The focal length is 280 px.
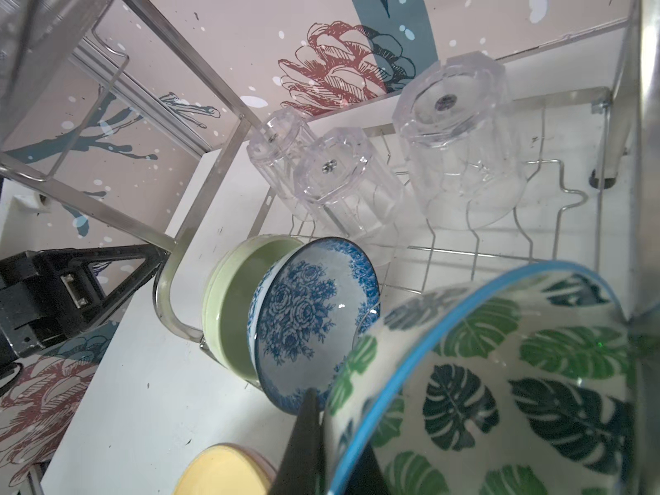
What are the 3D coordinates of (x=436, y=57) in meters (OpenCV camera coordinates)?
(0.151, -0.253, 0.393)

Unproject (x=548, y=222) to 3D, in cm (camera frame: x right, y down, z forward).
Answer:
(18.5, -2.0, 23.5)

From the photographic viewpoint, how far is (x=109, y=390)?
0.514 meters

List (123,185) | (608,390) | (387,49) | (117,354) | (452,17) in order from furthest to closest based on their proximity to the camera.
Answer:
(123,185) > (117,354) > (387,49) > (452,17) > (608,390)

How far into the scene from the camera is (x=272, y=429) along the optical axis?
30.2cm

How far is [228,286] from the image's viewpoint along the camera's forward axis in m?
0.217

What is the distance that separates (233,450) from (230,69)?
57.0 cm

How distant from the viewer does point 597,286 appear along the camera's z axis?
0.088 meters

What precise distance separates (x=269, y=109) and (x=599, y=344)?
61.3cm

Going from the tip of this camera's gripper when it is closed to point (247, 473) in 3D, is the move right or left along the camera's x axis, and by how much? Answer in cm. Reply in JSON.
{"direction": "left", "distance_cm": 6.8}

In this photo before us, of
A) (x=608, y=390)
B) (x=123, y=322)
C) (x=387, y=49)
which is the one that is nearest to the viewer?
(x=608, y=390)

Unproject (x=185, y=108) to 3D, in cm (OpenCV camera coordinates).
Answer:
(-35.0, -31.4, 66.5)

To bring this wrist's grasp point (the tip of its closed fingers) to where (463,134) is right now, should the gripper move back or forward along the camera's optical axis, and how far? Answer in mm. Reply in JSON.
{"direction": "forward", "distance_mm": 96}

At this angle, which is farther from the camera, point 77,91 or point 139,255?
point 77,91

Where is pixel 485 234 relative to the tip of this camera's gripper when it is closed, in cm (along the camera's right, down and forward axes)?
(14.6, -6.1, 16.4)

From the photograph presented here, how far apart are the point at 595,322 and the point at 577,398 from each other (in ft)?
0.108

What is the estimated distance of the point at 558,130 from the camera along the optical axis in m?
0.264

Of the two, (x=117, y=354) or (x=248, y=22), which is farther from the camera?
(x=117, y=354)

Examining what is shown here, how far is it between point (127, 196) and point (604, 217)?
2.716ft

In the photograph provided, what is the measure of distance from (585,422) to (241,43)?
58.8 cm

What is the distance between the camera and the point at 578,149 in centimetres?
24.6

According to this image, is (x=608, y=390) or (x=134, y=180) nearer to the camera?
(x=608, y=390)

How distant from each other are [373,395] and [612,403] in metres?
0.104

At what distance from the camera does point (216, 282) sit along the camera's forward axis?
0.725 ft

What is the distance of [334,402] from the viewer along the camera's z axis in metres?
0.075

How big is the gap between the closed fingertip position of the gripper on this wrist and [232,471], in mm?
229

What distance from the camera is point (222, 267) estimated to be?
0.757ft
